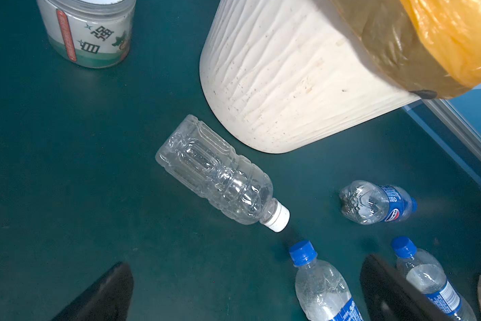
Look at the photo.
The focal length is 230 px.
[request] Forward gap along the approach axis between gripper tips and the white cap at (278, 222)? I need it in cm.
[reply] approximately 12.5 cm
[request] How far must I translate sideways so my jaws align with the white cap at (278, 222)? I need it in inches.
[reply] 1.6 in right
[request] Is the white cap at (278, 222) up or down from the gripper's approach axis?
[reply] down
